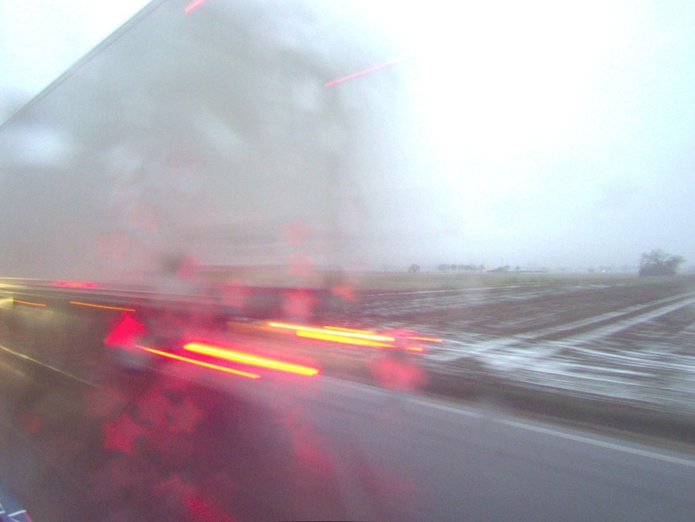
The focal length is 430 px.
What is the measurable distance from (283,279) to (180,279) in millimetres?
1072

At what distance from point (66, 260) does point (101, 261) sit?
40.9 inches

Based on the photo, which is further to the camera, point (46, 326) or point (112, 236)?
point (46, 326)

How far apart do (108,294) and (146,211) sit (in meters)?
1.06

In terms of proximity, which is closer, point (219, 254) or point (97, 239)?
point (219, 254)

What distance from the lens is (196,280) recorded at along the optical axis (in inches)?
127

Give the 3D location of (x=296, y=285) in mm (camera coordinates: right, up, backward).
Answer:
(-317, -147, -2674)

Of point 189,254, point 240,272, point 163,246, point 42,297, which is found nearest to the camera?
point 240,272

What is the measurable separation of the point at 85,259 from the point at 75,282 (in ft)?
0.98

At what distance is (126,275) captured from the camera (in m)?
3.97

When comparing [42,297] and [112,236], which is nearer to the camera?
[112,236]

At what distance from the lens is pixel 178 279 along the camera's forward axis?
336 centimetres

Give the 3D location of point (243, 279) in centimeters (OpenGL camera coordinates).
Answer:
(-71, -12, -292)

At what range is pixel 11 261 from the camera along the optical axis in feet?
21.3

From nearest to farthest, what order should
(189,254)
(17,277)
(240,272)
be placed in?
1. (240,272)
2. (189,254)
3. (17,277)

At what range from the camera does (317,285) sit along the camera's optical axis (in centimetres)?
262

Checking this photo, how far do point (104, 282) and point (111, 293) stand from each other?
171 mm

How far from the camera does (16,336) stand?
7783 millimetres

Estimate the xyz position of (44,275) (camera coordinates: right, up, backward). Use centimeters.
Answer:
(-377, -18, -520)

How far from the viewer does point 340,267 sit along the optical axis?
2.45 m

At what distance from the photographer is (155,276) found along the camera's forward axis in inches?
141

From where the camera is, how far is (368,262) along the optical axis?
235 cm

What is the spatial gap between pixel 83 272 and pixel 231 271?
2628 mm
